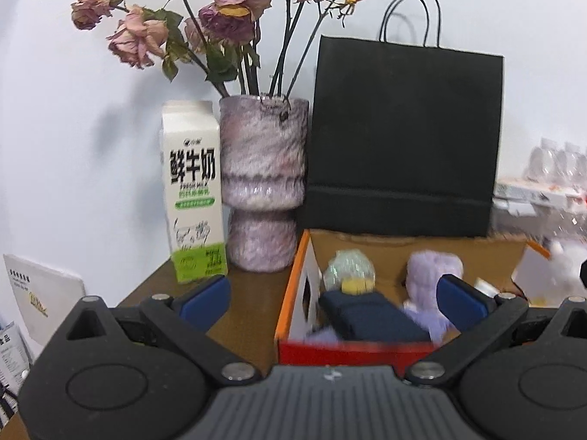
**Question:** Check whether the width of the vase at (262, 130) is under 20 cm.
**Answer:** yes

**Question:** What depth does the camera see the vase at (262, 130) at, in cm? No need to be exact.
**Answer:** 38

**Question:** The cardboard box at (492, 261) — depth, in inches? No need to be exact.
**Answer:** 16

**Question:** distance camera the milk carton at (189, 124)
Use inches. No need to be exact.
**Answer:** 14

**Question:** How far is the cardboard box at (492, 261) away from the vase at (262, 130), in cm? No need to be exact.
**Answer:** 36

